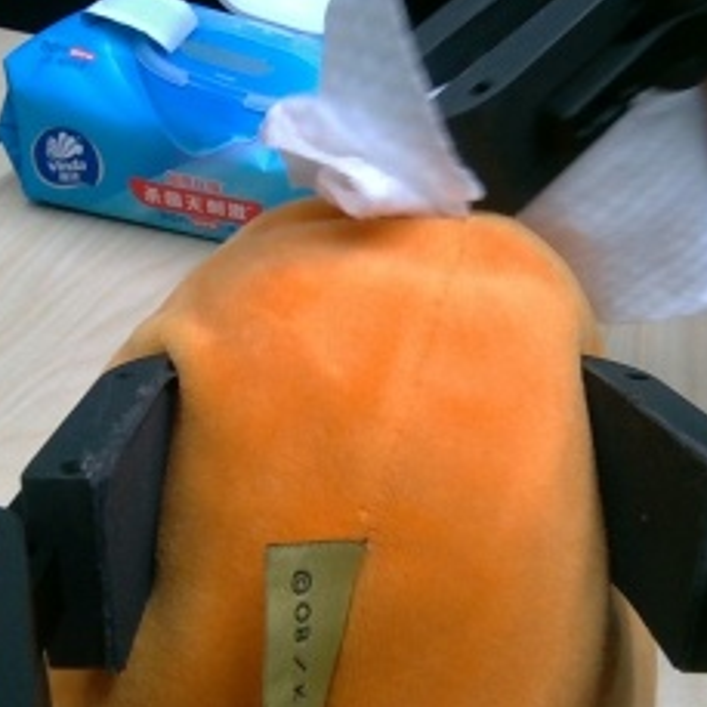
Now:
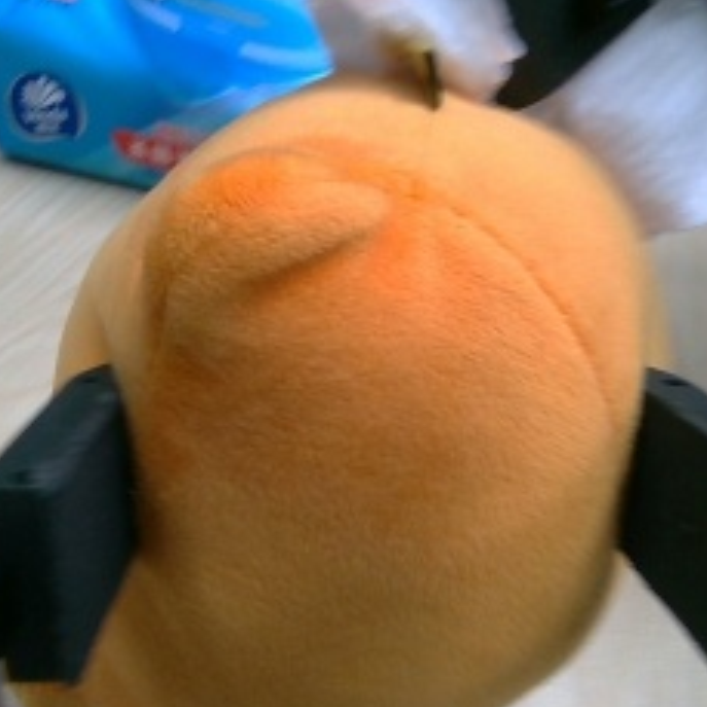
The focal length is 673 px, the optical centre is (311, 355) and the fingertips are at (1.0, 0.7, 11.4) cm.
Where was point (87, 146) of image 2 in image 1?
[106, 192]
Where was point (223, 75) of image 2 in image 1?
[228, 126]
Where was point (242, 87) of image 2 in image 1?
[246, 136]
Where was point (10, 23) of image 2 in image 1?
[33, 83]
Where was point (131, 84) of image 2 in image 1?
[143, 138]
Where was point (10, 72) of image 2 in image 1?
[34, 127]
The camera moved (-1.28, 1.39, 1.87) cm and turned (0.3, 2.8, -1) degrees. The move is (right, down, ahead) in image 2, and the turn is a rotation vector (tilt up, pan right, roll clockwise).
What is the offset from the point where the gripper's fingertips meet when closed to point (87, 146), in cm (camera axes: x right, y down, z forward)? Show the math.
Same point in image 1: (106, 192)
Lens distortion: small
Corrected for the turn = (106, 192) rotated by (-0.3, -2.8, 1) degrees = (73, 189)
Disparity in y = 189 - 146 = 43 px
Pixels from centre = 189 - 355 = -166 px
Depth = (focal length · move down - pixels from centre · move ahead) / disparity = (673 · 1.39 - (-166) · 1.87) / 43 = (935.47 - (-310.42)) / 43 = 1245.89 / 43 = 29.0 cm
Right of the camera = (x - centre x) · depth / focal length = (87 - 311) · 29.0 / 673 = -9.7 cm
Down from the camera = (y - centre y) · depth / focal length = (146 - 355) · 29.0 / 673 = -9.0 cm
Offset = (right, down, depth) - fingertips = (-9.7, -9.0, 29.0) - (1.0, 0.7, 11.4) = (-10.7, -9.7, 17.6) cm
Between the fingers? no
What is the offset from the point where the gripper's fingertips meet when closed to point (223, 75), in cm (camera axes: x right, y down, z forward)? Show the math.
Same point in image 1: (228, 126)
Lens distortion: small
Corrected for the turn = (228, 126) rotated by (-0.3, -2.8, 1) degrees = (199, 127)
Disparity in y = 127 - 75 = 52 px
Pixels from centre = 127 - 355 = -228 px
Depth = (focal length · move down - pixels from centre · move ahead) / disparity = (673 · 1.39 - (-228) · 1.87) / 52 = (935.47 - (-426.36)) / 52 = 1361.83 / 52 = 26.2 cm
Right of the camera = (x - centre x) · depth / focal length = (223 - 311) · 26.2 / 673 = -3.4 cm
Down from the camera = (y - centre y) · depth / focal length = (75 - 355) · 26.2 / 673 = -10.9 cm
Offset = (right, down, depth) - fingertips = (-3.4, -10.9, 26.2) - (1.0, 0.7, 11.4) = (-4.4, -11.6, 14.8) cm
Between the fingers? no
